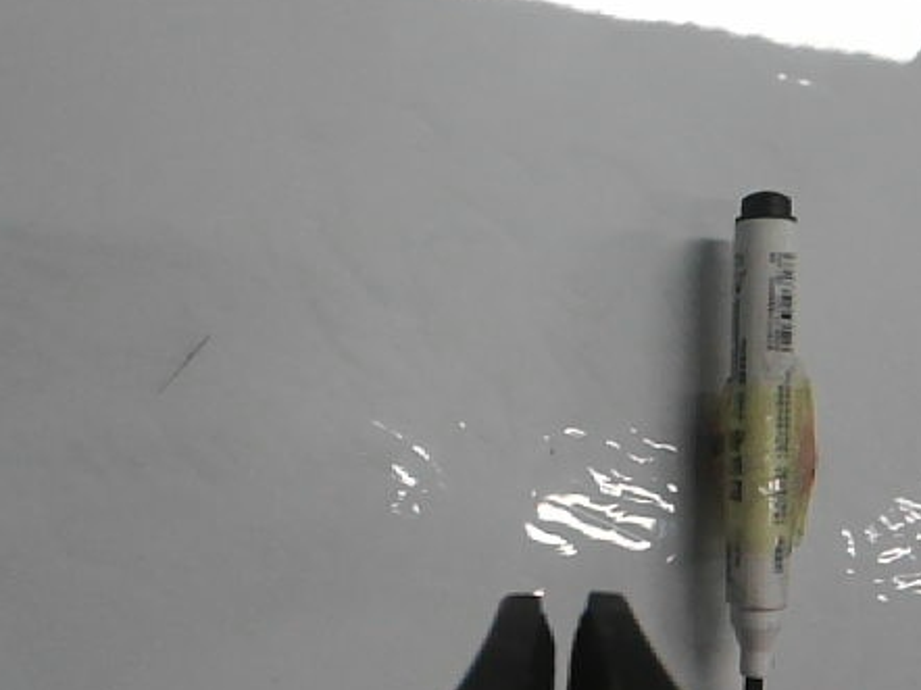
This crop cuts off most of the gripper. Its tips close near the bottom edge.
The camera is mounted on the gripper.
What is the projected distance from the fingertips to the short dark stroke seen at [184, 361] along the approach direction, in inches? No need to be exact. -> 5 in
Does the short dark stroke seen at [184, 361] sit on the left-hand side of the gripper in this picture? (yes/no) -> yes
